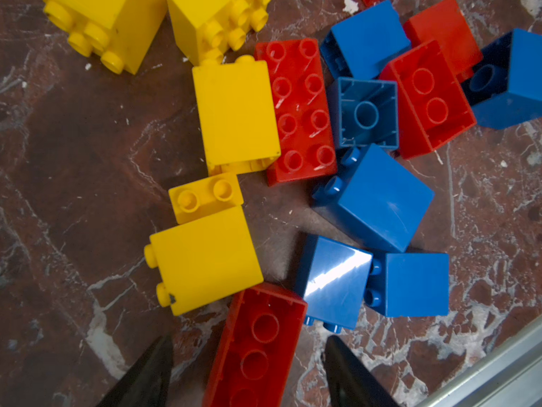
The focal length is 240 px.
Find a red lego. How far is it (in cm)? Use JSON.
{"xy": [307, 159], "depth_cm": 11.9}
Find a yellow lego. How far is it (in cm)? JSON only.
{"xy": [202, 253], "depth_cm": 9.8}
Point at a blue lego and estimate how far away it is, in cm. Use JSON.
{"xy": [368, 39], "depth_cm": 13.0}
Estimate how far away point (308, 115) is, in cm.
11.7
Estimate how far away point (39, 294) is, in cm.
11.7
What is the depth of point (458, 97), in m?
0.13
